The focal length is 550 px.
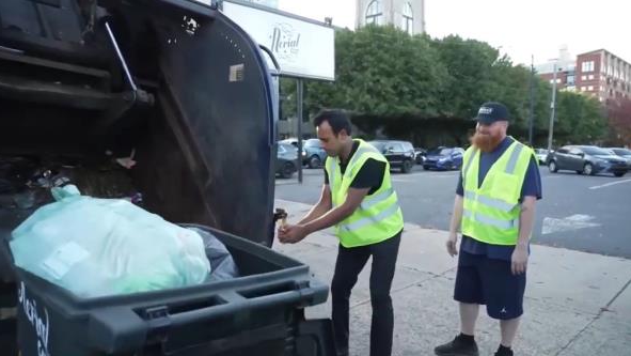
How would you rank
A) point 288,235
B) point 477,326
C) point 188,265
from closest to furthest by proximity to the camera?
point 188,265 < point 288,235 < point 477,326

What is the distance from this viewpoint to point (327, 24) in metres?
11.4

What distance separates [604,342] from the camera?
3616 mm

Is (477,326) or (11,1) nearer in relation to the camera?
(11,1)

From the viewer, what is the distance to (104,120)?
3450mm

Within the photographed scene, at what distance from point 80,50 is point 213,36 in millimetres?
804

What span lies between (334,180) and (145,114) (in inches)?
53.0

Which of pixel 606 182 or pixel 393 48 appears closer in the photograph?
pixel 606 182

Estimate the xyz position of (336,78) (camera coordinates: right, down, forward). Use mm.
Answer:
(1170, -5449, 30259)

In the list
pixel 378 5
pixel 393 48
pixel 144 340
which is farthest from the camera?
pixel 378 5

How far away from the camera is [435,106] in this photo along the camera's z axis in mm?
32588

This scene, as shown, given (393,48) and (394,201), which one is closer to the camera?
(394,201)

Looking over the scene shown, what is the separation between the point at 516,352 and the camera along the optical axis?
346 cm

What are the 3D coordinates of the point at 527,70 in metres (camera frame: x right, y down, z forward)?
(15.66, -7.95, 40.68)

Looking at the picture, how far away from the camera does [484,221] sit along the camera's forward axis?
3.06m

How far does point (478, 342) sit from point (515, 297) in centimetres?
75

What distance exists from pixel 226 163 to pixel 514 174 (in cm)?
156

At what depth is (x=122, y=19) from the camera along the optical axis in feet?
10.9

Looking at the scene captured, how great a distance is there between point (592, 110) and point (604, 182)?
3942 cm

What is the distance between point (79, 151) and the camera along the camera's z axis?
141 inches

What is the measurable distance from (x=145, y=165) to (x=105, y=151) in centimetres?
29

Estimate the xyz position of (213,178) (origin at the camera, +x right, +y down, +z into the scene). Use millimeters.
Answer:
(-587, 0, 3155)

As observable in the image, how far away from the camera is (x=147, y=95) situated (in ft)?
11.1
